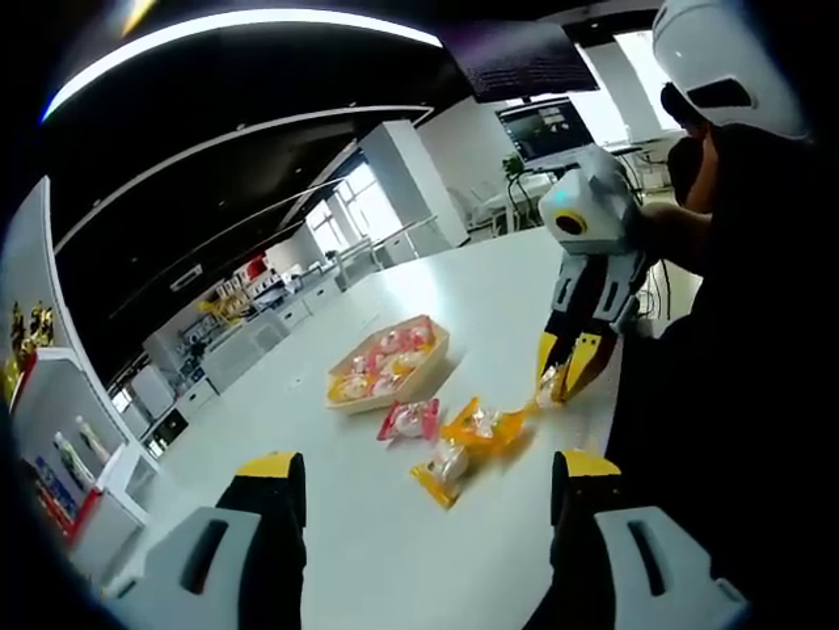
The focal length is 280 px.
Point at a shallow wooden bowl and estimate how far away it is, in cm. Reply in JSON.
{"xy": [395, 389], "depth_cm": 33.4}
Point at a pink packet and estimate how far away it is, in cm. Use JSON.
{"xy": [408, 419], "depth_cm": 27.2}
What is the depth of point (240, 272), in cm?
538.9
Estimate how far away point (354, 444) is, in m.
0.303
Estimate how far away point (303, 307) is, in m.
2.388
